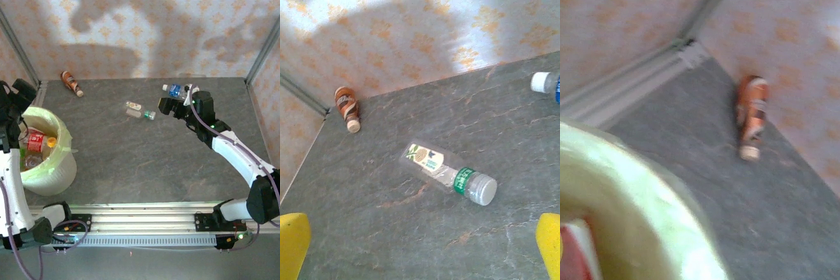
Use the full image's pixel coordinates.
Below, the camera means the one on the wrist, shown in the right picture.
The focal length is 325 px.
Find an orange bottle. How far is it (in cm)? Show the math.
Position in the image: (751, 113)
Edges: (745, 159), (754, 75)
Size in the image = √((754 − 745)² + (159 − 75)²) = 84 px
Physical size ≈ 16.6 cm
Depth = focal length × physical size ÷ size in the image = 325 × 16.6 ÷ 84 = 64.2 cm
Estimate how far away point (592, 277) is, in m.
0.236
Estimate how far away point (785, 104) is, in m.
0.673
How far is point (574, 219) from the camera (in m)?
0.240
